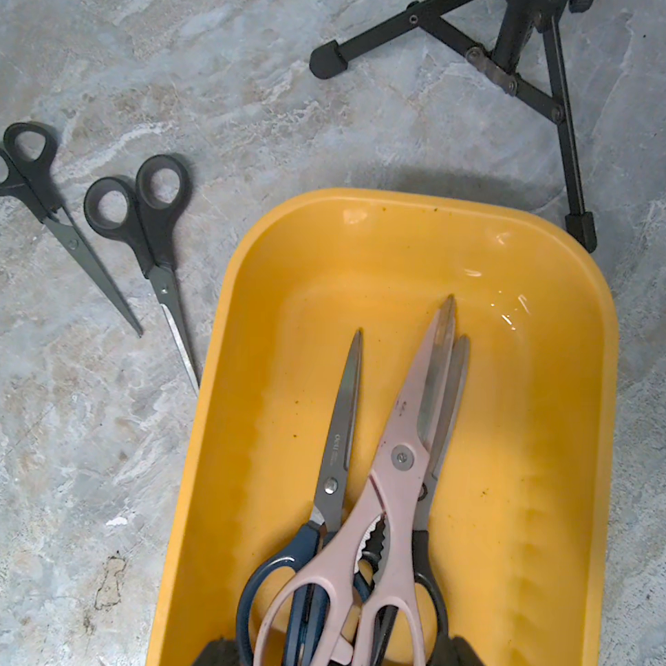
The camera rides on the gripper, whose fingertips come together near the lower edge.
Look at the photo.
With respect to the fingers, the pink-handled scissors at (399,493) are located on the right.
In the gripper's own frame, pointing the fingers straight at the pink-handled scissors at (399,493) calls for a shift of 3.3 cm right and 4.8 cm down.
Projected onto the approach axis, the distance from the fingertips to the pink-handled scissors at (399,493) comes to 11.7 cm.
